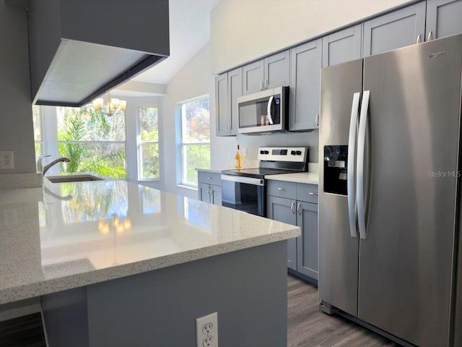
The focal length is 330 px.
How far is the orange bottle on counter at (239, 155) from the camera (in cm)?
415.2
